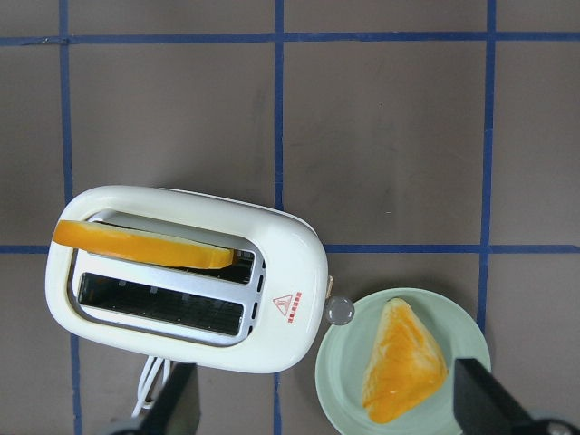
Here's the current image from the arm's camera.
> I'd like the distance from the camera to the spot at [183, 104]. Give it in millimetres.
479
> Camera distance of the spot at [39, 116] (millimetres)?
483
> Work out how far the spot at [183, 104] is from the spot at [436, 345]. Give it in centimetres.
39.5
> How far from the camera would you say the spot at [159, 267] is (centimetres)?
33.3
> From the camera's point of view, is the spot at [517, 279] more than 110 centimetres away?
No.
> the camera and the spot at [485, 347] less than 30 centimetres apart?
No.
